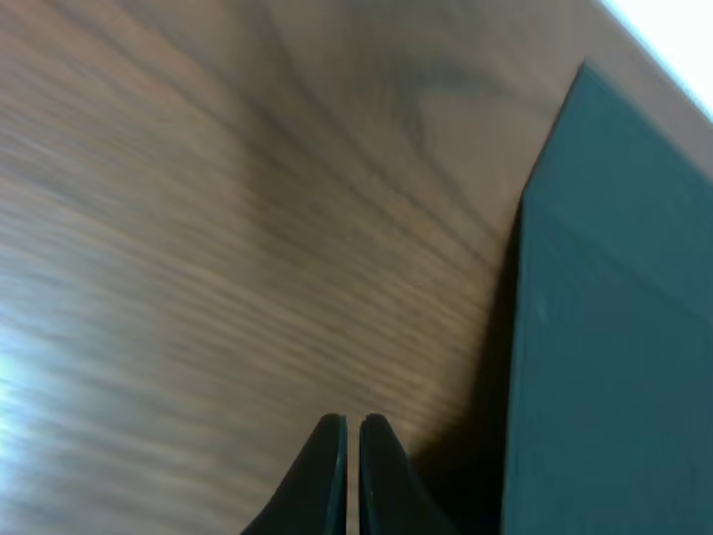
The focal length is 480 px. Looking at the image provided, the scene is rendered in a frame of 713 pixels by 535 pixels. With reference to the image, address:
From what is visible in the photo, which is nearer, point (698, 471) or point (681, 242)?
point (698, 471)

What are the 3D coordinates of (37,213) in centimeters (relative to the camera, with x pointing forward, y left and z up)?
(16.5, 11.1, 1.9)

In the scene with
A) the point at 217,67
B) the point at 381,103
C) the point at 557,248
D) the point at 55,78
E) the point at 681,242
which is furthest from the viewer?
the point at 681,242

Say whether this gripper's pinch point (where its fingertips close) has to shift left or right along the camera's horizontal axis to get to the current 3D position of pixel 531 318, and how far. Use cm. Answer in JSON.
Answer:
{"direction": "right", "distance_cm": 8.4}

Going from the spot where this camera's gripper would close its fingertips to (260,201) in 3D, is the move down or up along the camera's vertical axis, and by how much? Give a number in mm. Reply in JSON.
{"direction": "up", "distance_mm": 61}

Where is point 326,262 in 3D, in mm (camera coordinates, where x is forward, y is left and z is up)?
(212, 13, 2)

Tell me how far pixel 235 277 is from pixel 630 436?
0.682ft

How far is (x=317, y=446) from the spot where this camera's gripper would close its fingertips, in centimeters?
1.9

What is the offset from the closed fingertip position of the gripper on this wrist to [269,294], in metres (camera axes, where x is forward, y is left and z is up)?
(0.108, 0.034, 0.022)

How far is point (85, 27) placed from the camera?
0.163 m

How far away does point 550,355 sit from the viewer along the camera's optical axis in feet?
0.742

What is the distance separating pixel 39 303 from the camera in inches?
6.68

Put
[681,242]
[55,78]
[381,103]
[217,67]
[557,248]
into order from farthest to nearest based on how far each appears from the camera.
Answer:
[681,242] > [557,248] > [381,103] > [217,67] > [55,78]

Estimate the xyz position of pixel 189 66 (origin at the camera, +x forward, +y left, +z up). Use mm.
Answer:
(178, 62, 75)

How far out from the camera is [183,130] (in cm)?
18.0

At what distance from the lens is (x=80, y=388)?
179mm

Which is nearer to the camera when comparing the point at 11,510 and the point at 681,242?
the point at 11,510

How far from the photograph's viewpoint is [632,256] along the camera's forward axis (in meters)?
0.288

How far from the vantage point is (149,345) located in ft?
0.614

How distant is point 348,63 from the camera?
0.202m

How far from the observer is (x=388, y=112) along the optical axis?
0.213 m

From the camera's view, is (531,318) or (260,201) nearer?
(260,201)

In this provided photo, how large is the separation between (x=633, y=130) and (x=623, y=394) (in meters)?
0.147

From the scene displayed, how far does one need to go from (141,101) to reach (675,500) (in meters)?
0.308

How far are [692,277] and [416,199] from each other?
21.5cm

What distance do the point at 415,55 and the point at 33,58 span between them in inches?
5.81

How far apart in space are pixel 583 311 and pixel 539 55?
132mm
